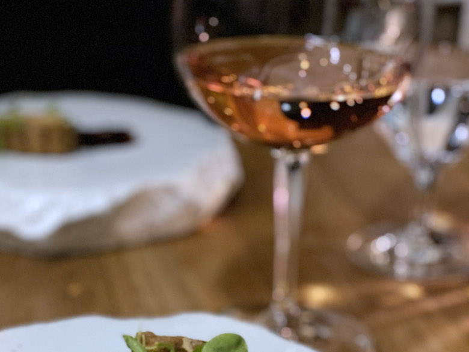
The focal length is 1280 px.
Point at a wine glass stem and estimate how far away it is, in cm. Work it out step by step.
Location: (287, 227)
Edge pixels: (284, 315), (290, 151)
Span in the image = sqrt((290 - 284)**2 + (315 - 151)**2) = 164 px
Real span ~ 9.5 cm
Distance from the camera = focal length * real span / span in the image = 1280 * 9.5 / 164 = 74.1 cm
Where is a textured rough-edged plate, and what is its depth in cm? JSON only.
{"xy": [71, 182], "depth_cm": 83.5}
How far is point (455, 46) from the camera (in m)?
0.80
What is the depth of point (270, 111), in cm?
64.6
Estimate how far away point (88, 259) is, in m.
0.84
